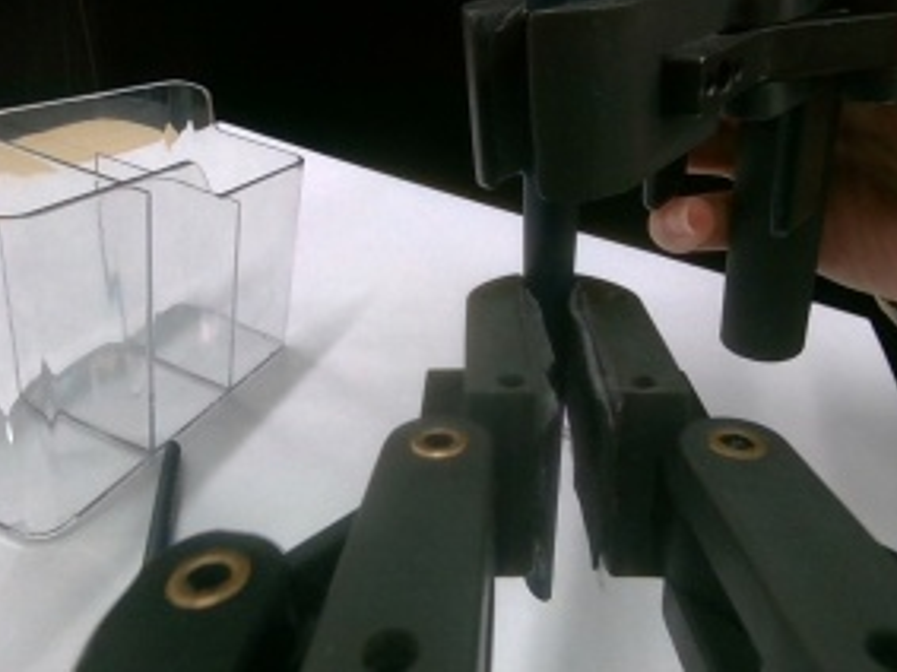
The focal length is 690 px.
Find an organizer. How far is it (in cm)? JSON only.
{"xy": [58, 236], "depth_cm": 16.0}
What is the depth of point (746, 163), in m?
0.177
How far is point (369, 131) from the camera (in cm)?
99.2
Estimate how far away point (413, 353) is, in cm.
31.3
